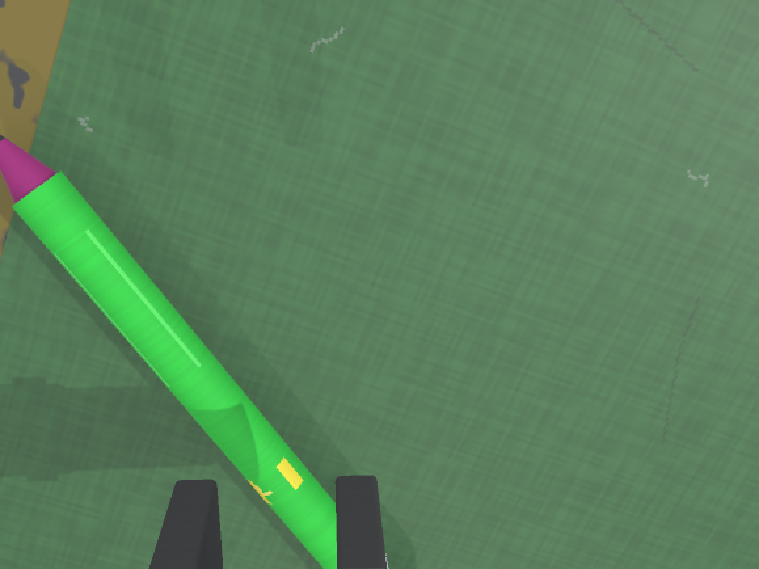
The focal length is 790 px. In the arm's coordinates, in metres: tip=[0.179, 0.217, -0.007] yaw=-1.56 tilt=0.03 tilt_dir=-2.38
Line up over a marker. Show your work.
Marker: at (167, 345)
Spot straight below the gripper: (284, 421)
Gap right in the picture: about -0.022 m
Gap up in the picture: about 0.023 m
Picture right, in the arm's axes = (cos(yaw), sin(yaw)) = (cos(-1.56), sin(-1.56)) = (0.011, -1.000)
Picture up, in the arm's axes = (-sin(yaw), cos(yaw)) = (1.000, 0.011)
Move = gap right * picture right + gap up * picture up = -0.022 * (0.011, -1.000) + 0.023 * (1.000, 0.011) = (0.023, 0.022) m
Target = tip + move = (0.179, 0.217) + (0.023, 0.022) = (0.202, 0.239) m
Distance to move = sqrt(0.023^2 + 0.022^2) = 0.032 m
Lined up already (within 0.02 m)? 0.032 >= 0.02, so no
